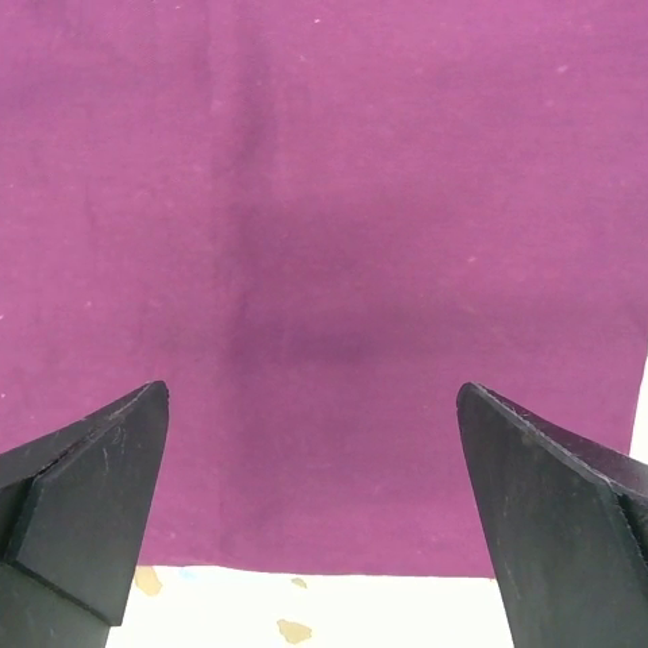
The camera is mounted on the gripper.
### From the camera, how far is the cloth at pixel <280, 204> (mm)? Number only.
215

### left shift needed to align gripper with the cloth at pixel <280, 204>?
Yep

